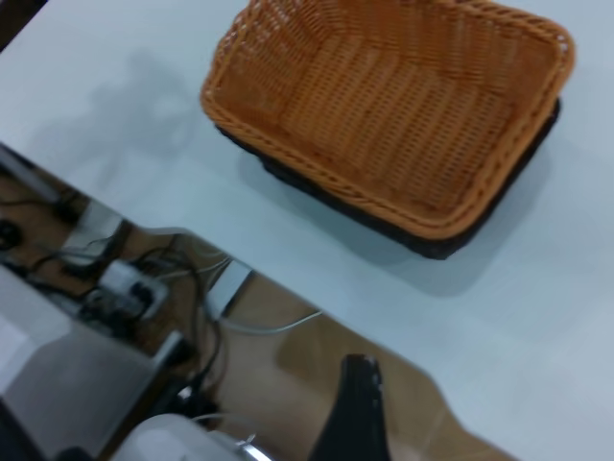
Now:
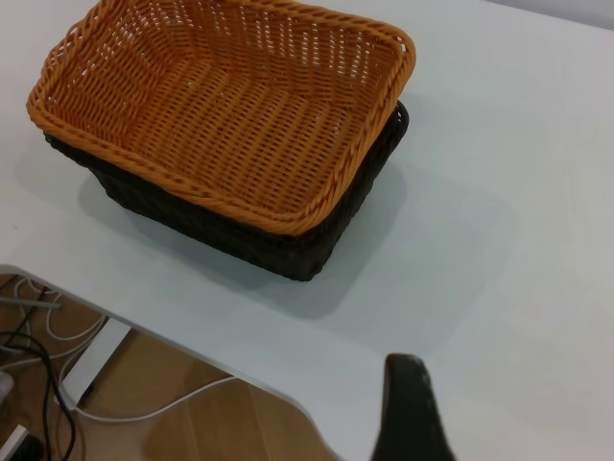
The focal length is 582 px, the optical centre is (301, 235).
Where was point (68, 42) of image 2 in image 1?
[233, 32]
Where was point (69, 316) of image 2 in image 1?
hidden
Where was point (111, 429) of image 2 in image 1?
[250, 339]
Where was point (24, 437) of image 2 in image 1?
[179, 340]
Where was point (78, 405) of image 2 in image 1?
[222, 314]
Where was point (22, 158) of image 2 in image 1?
[189, 128]
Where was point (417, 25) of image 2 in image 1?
out of view
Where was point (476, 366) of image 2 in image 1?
[608, 361]
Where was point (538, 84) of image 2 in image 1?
out of view
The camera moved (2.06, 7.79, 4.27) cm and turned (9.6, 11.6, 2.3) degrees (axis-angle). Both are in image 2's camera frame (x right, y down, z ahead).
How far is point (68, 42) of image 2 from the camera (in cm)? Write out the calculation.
In image 1: (233, 32)
Lens distortion: small
Without the rotation = (233, 32) rotated by (-9.6, -11.6, -2.3) degrees = (108, 135)
Parallax in y = 135 − 42 = 93 px
Pixels from centre = 135 − 235 = -100 px
Depth = (focal length × move down − pixels from centre × move ahead) ÷ parallax = (582 × 7.79 − (-100) × 4.27) ÷ 93 = (4533.78 − (-427)) ÷ 93 = 4960.78 ÷ 93 = 53.3 cm
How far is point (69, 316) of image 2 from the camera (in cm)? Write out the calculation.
In image 1: hidden, so can't triangulate
Depth by eye ≈ 146.8 cm
